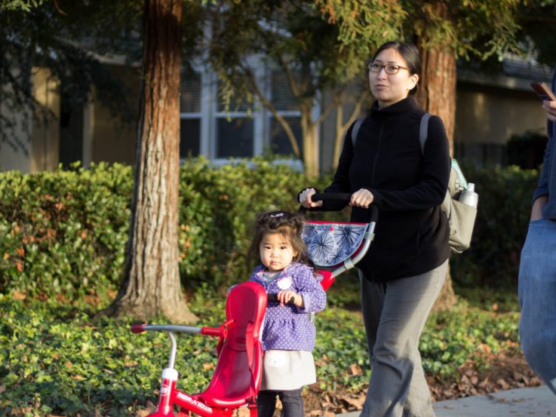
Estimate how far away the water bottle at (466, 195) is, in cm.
938.3
